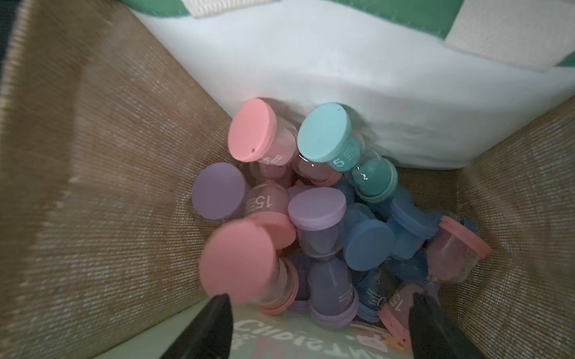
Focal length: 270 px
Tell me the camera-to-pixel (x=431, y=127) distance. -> Maybe 0.181 m.
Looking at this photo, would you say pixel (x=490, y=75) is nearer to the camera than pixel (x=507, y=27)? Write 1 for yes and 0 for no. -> 0
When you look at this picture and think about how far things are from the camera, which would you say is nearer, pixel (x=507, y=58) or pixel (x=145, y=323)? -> Pixel (x=507, y=58) is nearer.
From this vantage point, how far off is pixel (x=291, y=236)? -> Somewhere near 0.200 m.
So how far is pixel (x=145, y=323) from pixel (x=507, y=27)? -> Close to 0.229 m.
